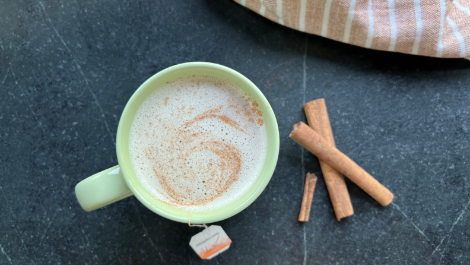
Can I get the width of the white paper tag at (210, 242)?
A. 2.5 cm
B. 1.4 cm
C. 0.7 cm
A
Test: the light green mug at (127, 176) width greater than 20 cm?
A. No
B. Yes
A
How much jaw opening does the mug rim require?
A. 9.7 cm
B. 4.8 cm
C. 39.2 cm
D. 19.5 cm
A
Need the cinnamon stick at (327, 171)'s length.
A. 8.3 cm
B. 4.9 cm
A
